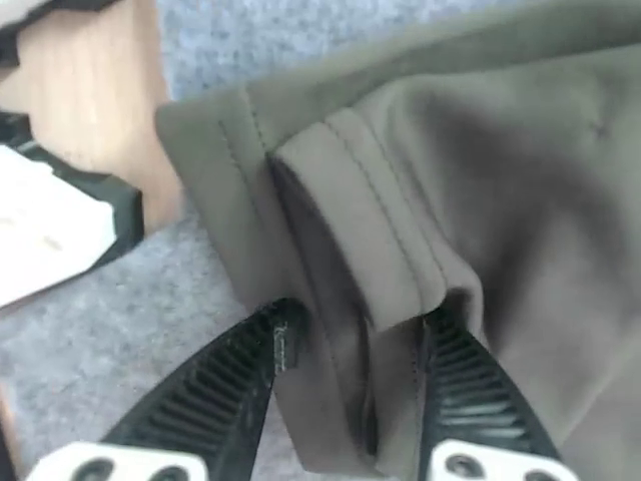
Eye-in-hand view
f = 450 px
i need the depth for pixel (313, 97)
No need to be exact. 90 mm.
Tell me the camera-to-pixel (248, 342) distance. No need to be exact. Looks like 106 mm.
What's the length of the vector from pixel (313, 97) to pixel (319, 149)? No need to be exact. That's roughly 11 mm.
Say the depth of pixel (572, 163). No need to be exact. The camera is 91 mm from pixel (572, 163).
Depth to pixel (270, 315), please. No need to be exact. Close to 111 mm.
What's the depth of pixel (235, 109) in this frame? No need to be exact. Depth: 92 mm.
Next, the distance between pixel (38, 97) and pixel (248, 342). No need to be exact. roughly 71 mm
